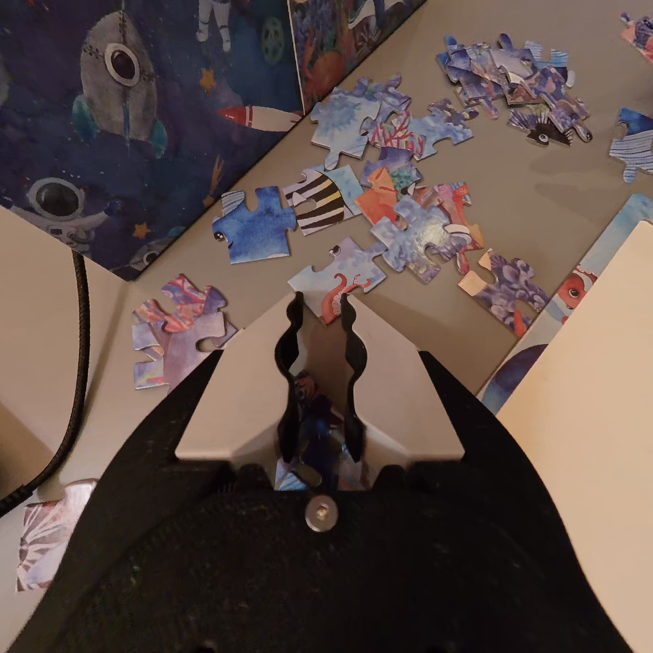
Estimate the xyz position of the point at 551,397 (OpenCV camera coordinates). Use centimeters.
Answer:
(12.4, 3.9, 15.2)

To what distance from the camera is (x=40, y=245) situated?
5.94 inches

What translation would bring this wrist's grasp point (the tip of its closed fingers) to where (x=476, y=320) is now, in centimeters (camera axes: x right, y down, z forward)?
(8.7, 1.1, 0.7)

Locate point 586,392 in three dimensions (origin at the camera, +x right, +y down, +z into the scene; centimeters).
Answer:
(14.5, 3.7, 15.3)

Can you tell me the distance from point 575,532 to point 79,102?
0.28 m

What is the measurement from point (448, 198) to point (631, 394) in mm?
154

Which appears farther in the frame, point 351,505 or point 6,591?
point 6,591

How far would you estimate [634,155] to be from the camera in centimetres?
19.1

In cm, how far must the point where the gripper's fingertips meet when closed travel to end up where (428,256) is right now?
6.9

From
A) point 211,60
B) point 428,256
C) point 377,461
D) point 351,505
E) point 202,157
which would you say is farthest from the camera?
point 428,256

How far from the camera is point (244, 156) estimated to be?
0.16 meters

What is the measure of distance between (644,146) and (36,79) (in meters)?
0.34

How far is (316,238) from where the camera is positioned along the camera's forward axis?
16.4cm

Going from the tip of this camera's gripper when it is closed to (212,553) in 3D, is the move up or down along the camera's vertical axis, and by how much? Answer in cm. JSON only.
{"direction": "down", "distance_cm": 5.2}

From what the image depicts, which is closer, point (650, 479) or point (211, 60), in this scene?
point (211, 60)

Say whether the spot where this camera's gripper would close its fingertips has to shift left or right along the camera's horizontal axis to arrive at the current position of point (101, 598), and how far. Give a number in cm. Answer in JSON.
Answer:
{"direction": "left", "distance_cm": 3.3}

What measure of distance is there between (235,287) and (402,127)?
0.15 meters

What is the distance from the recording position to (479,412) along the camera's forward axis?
74mm

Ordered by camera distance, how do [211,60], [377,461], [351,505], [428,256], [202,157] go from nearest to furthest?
[351,505], [377,461], [211,60], [202,157], [428,256]

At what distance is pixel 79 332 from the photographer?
5.24 inches

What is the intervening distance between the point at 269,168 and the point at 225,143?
0.103ft

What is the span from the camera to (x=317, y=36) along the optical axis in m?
0.15

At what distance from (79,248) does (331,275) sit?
118 mm

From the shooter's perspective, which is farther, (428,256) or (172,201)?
(428,256)

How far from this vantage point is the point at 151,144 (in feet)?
0.39

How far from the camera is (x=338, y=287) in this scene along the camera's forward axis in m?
0.16

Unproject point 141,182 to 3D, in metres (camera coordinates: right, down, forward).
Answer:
(-0.083, -0.065, 0.124)
